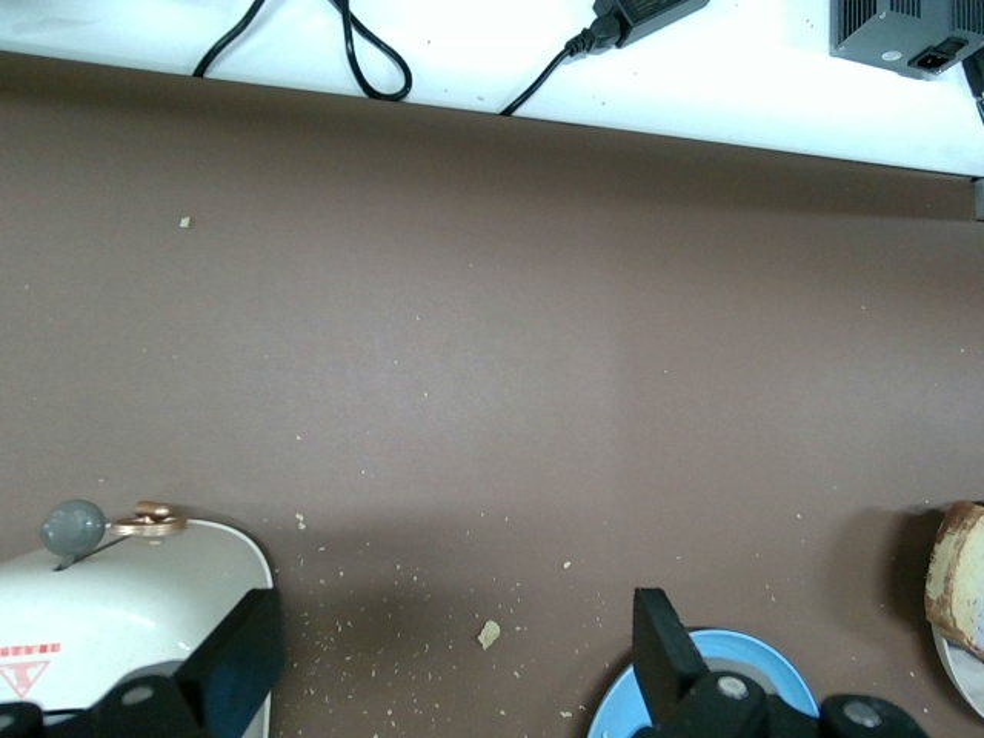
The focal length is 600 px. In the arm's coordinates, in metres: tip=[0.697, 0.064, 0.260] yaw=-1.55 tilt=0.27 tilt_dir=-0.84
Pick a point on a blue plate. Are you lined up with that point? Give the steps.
Blue plate: at (623, 714)
Where the gripper would land: (407, 496)
Offset right in the picture ≈ 0.157 m
Offset up in the picture ≈ -0.163 m
Picture right, in the arm's axes = (cos(yaw), sin(yaw)) = (cos(-1.55), sin(-1.55)) = (0.021, -1.000)
Picture up, in the arm's axes = (-sin(yaw), cos(yaw)) = (1.000, 0.021)
Move = offset right · picture right + offset up · picture up = 0.157 · (0.021, -1.000) + (-0.163) · (1.000, 0.021) = (-0.160, -0.160) m
Target = tip + move = (0.697, 0.064) + (-0.160, -0.160) = (0.537, -0.096) m
Distance to move = √((-0.160)² + (-0.160)²) = 0.226 m
Lined up (within 0.02 m)? 0.226 ≥ 0.02, so no
